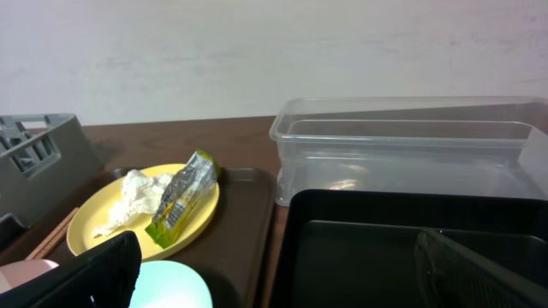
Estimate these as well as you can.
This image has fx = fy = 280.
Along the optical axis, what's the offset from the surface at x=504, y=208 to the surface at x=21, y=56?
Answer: By about 33.0 cm.
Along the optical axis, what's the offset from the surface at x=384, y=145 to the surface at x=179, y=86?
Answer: By about 29.8 cm.
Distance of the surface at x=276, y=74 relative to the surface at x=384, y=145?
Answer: My estimate is 33.0 cm.
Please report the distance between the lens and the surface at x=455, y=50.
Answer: Its depth is about 52.4 cm.
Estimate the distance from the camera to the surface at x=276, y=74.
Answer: The surface at x=276, y=74 sits about 57.9 cm away.
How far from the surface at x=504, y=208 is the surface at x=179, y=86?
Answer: It comes to 58.5 cm.
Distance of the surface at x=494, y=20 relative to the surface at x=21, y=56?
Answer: 95.7 cm
